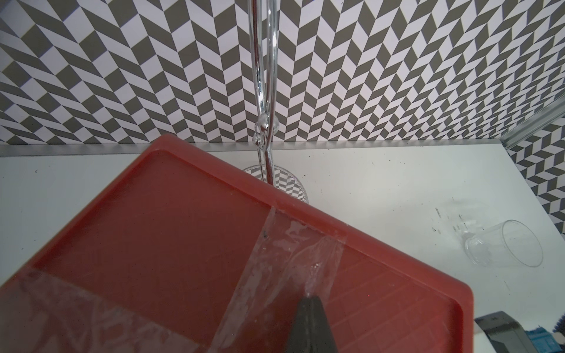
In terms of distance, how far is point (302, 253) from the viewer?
0.11 metres

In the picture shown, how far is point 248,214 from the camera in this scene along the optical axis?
11.2 cm

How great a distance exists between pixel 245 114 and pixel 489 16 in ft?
1.37

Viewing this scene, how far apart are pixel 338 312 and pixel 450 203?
18.81 inches

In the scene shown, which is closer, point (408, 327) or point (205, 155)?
point (408, 327)

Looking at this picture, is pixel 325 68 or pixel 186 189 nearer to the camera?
pixel 186 189

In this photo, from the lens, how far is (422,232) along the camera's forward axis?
395 mm

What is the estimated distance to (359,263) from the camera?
0.361 ft

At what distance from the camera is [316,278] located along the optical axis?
10.4 cm

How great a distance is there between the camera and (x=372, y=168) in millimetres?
446

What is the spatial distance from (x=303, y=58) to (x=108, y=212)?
1.003ft

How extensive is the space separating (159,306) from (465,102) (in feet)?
2.06

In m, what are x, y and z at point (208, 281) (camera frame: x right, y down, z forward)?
(-0.039, 0.048, 0.098)

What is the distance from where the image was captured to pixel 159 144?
0.12 m

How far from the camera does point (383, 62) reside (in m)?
0.34

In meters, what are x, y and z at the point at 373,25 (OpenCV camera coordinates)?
(0.127, -0.208, 0.287)

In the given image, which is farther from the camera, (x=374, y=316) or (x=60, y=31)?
(x=60, y=31)

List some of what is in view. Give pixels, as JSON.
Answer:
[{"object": "chrome wire stand", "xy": [264, 91]}, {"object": "clear plastic cup", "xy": [504, 244]}]
